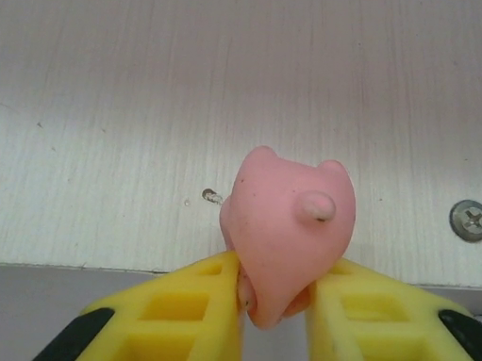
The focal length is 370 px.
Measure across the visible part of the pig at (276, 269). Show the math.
Physical size ≈ 3.8 cm
Edge pixels: (264, 328), (298, 163)
Apparent size = √((298 − 264)² + (328 − 163)²) = 168 px
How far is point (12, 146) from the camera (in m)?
0.12
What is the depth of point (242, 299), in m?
0.08
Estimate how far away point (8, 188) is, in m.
0.12
